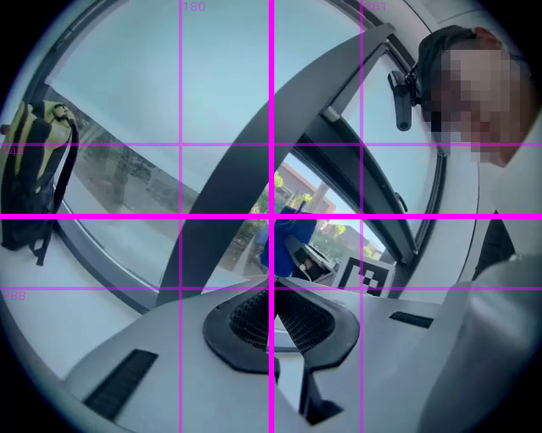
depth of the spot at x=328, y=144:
247 millimeters
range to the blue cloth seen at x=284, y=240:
255 millimeters
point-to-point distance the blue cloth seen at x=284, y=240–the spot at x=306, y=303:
185 millimeters
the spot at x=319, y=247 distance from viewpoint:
461 millimeters
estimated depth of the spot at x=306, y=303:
70 millimeters
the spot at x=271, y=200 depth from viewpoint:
353 millimeters
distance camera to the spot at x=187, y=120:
211 millimeters
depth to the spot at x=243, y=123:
230 millimeters
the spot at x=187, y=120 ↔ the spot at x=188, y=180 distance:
137 millimeters
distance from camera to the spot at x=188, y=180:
258 millimeters
